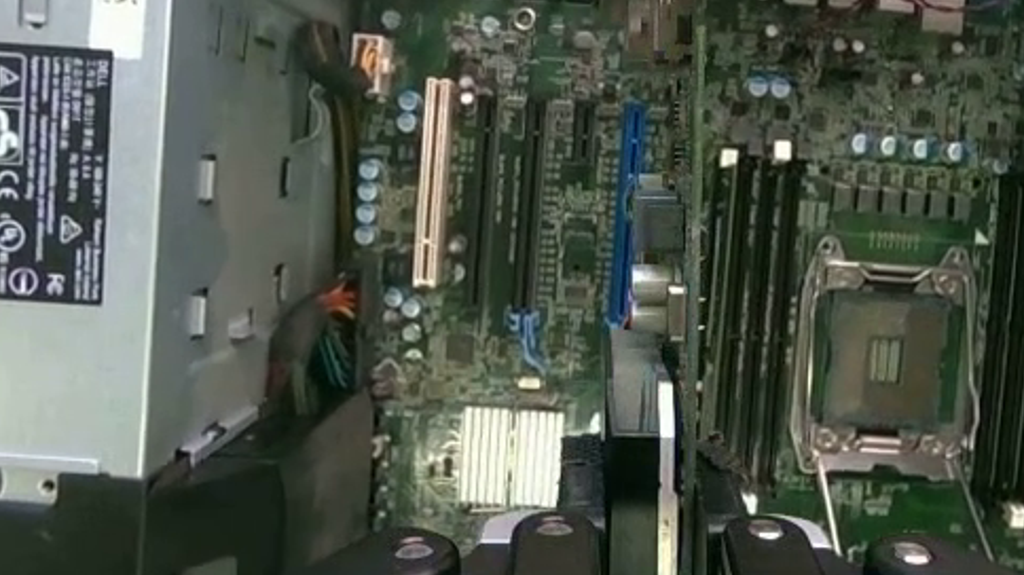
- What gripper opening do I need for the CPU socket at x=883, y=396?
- about 0.077 m
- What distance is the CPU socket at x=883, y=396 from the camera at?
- about 0.358 m
